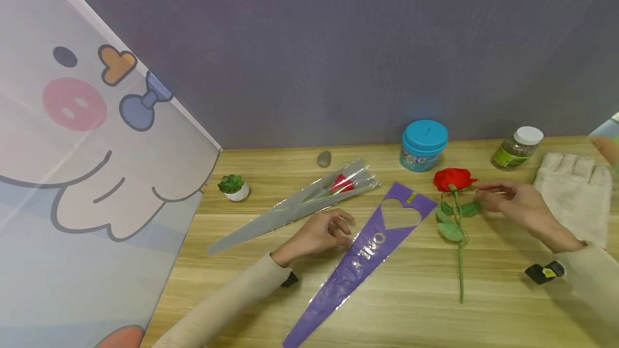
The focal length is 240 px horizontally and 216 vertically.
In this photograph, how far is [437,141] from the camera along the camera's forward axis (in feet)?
1.745

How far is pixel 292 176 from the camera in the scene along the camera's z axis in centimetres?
66.4

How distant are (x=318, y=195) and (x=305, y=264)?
0.589ft

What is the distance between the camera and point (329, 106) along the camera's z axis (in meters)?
0.549

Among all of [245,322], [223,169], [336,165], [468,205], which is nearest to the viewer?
[245,322]

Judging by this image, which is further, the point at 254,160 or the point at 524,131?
the point at 254,160

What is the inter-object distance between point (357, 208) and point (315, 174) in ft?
0.513

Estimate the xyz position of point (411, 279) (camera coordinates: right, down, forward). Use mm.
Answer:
(197, 228, 469)

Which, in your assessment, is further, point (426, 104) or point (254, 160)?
point (254, 160)

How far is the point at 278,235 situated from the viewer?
572mm

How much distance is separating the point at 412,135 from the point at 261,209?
0.412m

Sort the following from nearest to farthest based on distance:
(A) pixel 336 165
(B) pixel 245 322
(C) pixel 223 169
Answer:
(B) pixel 245 322
(A) pixel 336 165
(C) pixel 223 169

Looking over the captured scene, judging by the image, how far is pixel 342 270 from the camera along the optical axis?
0.500 meters

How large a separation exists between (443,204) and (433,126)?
0.636ft

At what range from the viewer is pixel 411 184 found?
0.584 meters

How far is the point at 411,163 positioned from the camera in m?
0.587

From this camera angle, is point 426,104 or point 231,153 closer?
point 426,104

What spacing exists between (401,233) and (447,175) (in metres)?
0.176

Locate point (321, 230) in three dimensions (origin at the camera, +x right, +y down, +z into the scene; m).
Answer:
(0.023, 0.117, 0.454)

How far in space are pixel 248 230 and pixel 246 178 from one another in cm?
18.1

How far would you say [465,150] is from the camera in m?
0.666

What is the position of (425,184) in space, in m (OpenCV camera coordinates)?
(0.280, 0.027, 0.578)

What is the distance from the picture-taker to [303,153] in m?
0.712
